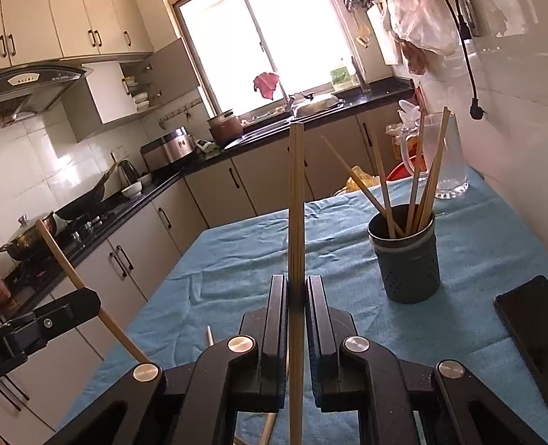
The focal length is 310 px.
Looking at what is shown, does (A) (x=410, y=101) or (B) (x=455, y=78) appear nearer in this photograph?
(B) (x=455, y=78)

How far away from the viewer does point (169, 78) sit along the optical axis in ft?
6.863

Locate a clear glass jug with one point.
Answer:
(449, 156)

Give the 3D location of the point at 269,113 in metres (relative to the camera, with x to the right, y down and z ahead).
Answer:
(-0.037, -0.809, 2.169)

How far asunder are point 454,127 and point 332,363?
1.739ft

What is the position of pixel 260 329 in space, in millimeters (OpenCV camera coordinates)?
(-4, 33, 91)

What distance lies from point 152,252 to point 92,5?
168.5 centimetres

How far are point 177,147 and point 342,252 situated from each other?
1544 millimetres

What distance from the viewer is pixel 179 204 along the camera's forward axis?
1.752 m

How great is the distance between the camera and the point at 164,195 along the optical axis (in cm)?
164.6

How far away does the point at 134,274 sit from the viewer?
1.299 meters

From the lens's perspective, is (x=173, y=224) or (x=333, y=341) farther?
(x=173, y=224)

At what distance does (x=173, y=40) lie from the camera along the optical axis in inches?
76.82

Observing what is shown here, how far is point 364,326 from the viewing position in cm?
34.5

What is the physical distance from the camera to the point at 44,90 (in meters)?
1.110

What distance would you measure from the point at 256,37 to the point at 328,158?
1.132 metres

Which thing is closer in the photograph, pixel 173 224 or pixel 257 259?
pixel 257 259

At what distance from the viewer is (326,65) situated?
1.899 m
